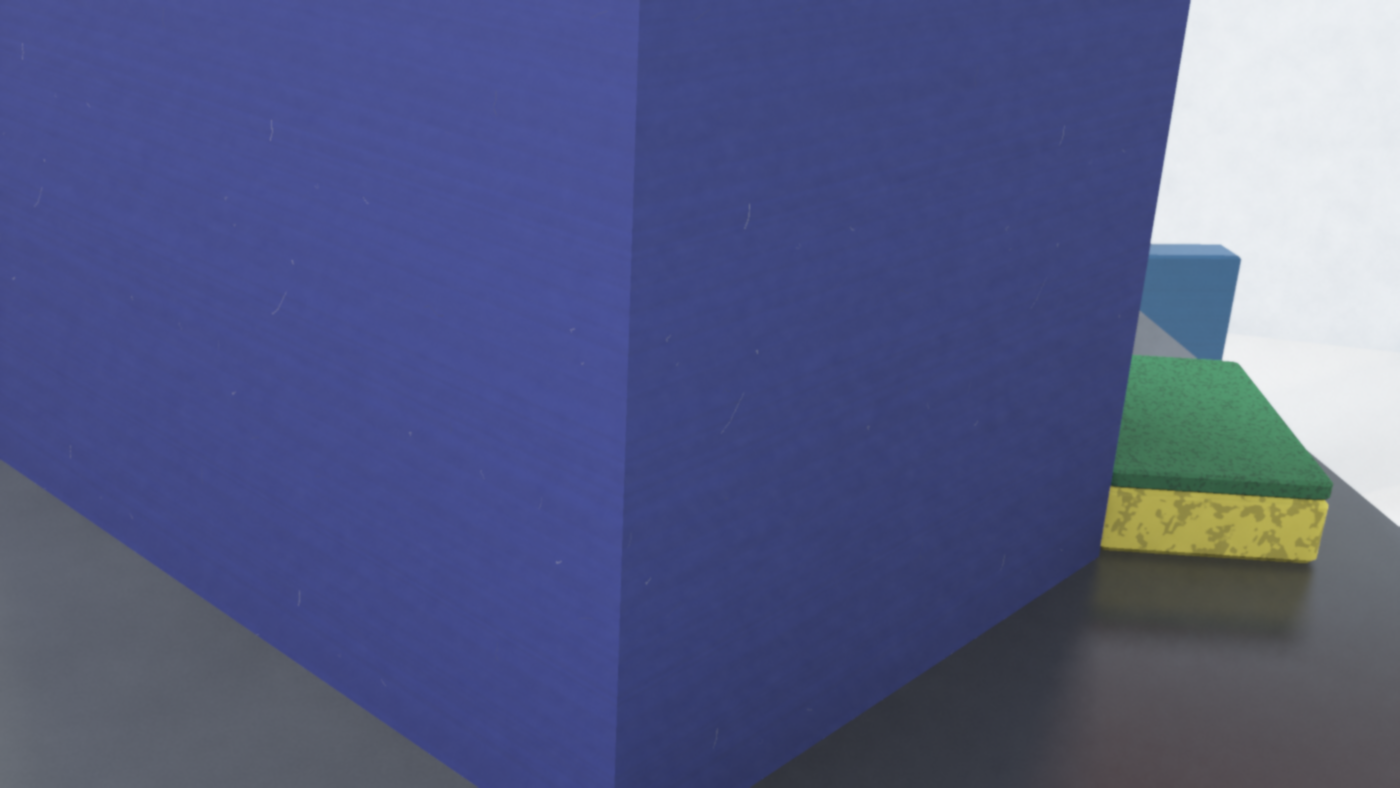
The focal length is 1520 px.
(1) What distance separates the sponge at pixel x=1210, y=468 from the camera?
Solution: It's 440mm away.
(2) How far back from the lens is the spot at pixel x=570, y=70?
Solution: That's 254mm.
(3) How far from the camera would you say the spot at pixel x=7, y=173 is?
Solution: Estimated at 413mm.
(4) Can you tell how far the spot at pixel x=662, y=1 is from the camera?
Solution: Somewhere near 243mm.
(5) How long would a straight line from the sponge at pixel x=1210, y=468 to the spot at pixel x=994, y=58 be?
Solution: About 172mm apart.
